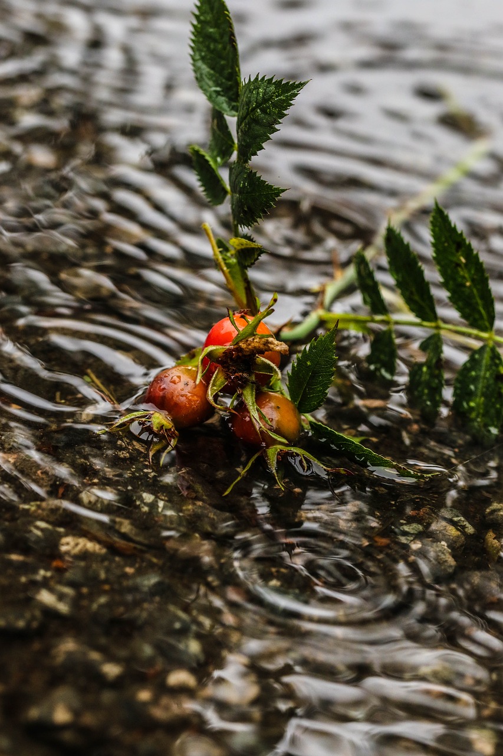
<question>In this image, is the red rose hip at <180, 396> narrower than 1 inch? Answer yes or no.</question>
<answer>Yes.</answer>
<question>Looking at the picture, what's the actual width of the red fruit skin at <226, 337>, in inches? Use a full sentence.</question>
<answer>The red fruit skin at <226, 337> is roughly 0.6 inches across.</answer>
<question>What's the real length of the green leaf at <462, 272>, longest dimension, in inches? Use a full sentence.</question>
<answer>Measured end to end, the green leaf at <462, 272> is approximately 1.2 inches.</answer>
